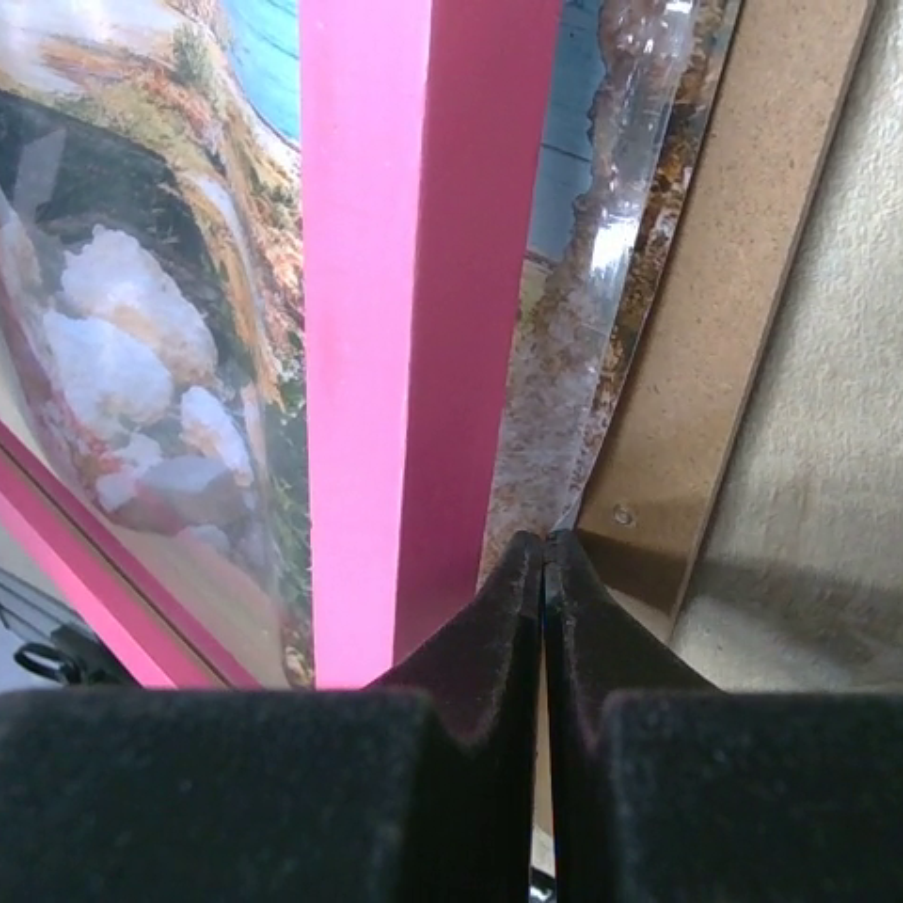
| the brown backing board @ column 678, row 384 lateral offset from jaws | 2.0 cm to the right |
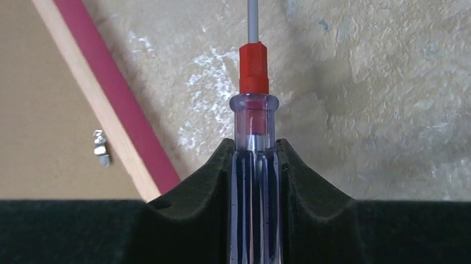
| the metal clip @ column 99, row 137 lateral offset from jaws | 10.0 cm to the left |
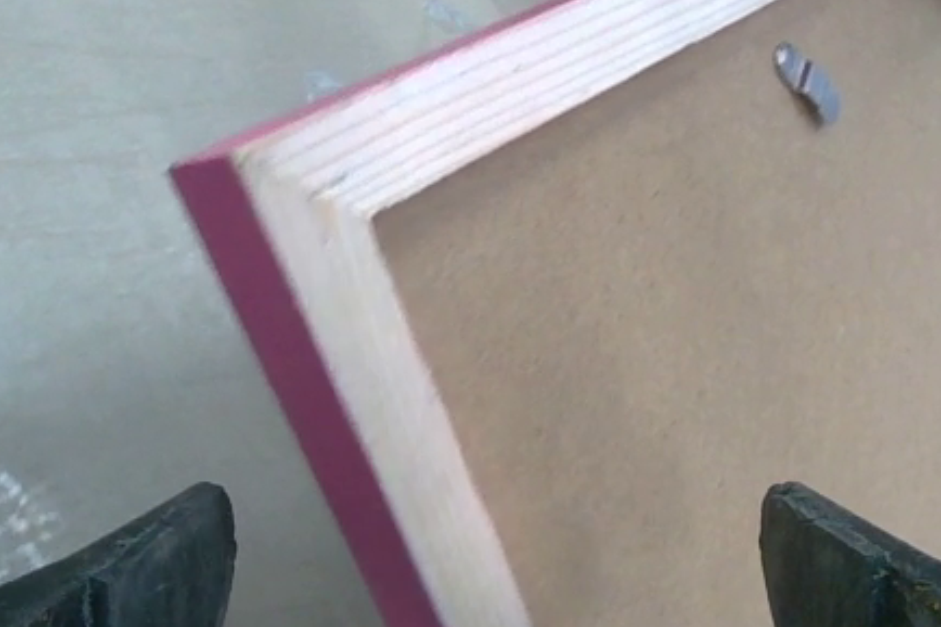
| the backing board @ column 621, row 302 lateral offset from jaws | 2.2 cm to the right |
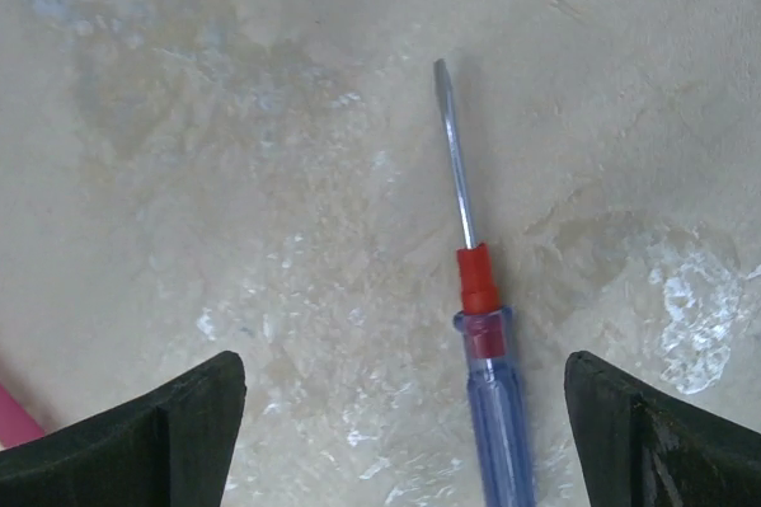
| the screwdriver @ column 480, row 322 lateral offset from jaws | 2.5 cm to the right |
